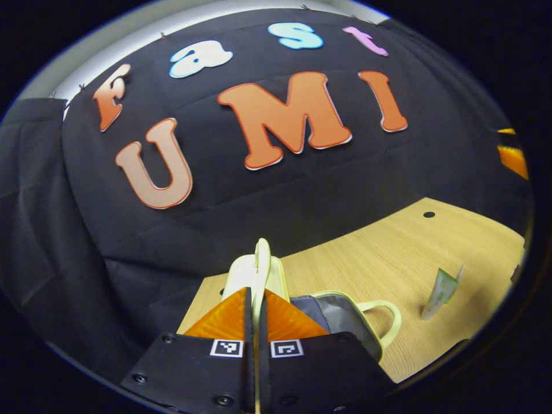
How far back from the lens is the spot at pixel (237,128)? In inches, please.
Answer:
approx. 11.1 in
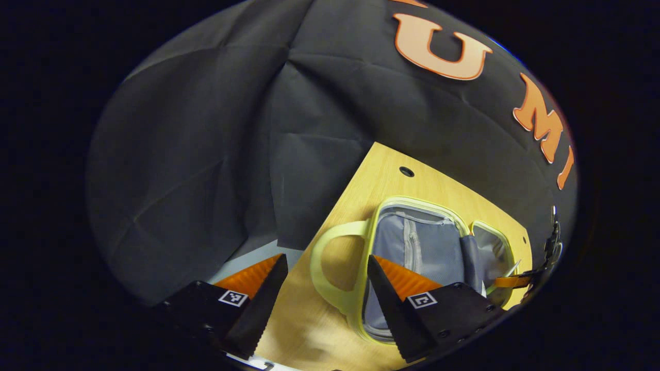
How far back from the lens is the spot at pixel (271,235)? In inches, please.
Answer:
approx. 34.5 in
